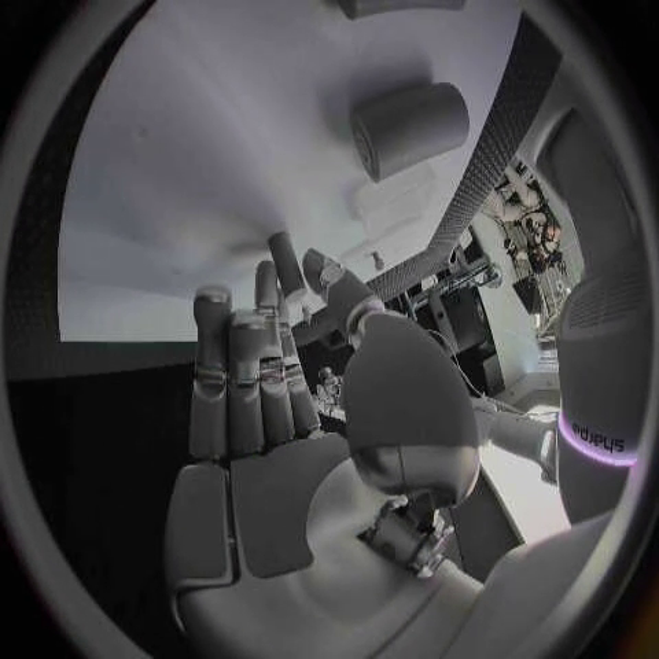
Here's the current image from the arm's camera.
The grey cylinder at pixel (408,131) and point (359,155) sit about 4.3 centimetres from each other.
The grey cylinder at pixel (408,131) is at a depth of 6.0 centimetres.
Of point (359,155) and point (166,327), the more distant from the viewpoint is point (166,327).
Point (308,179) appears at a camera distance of 10.2 centimetres.
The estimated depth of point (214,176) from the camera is 7.2 centimetres.
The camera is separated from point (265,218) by 11.6 centimetres.
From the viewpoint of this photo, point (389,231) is 19.1 centimetres away.
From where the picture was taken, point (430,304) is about 106.7 centimetres away.
